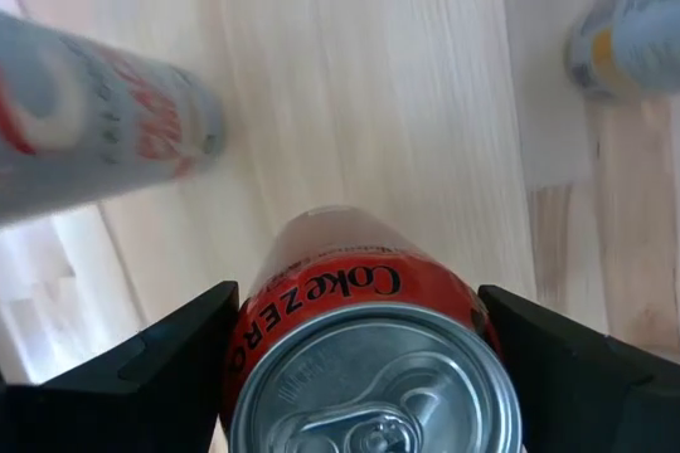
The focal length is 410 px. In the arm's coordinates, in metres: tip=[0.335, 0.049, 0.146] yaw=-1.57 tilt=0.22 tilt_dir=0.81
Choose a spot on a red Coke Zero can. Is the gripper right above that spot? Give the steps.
Red Coke Zero can: pixel (357, 315)
Where the gripper would land: (359, 301)
Gap right in the picture: about 0.002 m
Gap up in the picture: about 0.011 m (as if seen from straight overhead; perspective puts the point's pixel below the landing spot)
Picture right, in the arm's axes = (cos(yaw), sin(yaw)) = (cos(-1.57), sin(-1.57)) = (0.001, -1.000)
Picture up, in the arm's axes = (-sin(yaw), cos(yaw)) = (1.000, 0.001)
Move = gap right * picture right + gap up * picture up = 0.002 * (0.001, -1.000) + 0.011 * (1.000, 0.001) = (0.011, -0.002) m
New position = tip + move = (0.335, 0.049) + (0.011, -0.002) = (0.346, 0.047) m
Length of the move = sqrt(0.011^2 + (-0.002)^2) = 0.011 m
Lined up (within 0.02 m)? 0.011 < 0.02, so yes
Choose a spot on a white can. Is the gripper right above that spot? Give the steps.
White can: pixel (54, 126)
Where the gripper would land: (359, 301)
Gap right in the picture: about -0.072 m
Gap up in the picture: about 0.046 m
Picture right, in the arm's axes = (cos(yaw), sin(yaw)) = (cos(-1.57), sin(-1.57)) = (0.001, -1.000)
Picture up, in the arm's axes = (-sin(yaw), cos(yaw)) = (1.000, 0.001)
Move = gap right * picture right + gap up * picture up = -0.072 * (0.001, -1.000) + 0.046 * (1.000, 0.001) = (0.046, 0.072) m
New position = tip + move = (0.335, 0.049) + (0.046, 0.072) = (0.381, 0.121) m
Length of the move = sqrt(0.046^2 + 0.072^2) = 0.085 m
Lined up (within 0.02 m)? 0.085 >= 0.02, so no
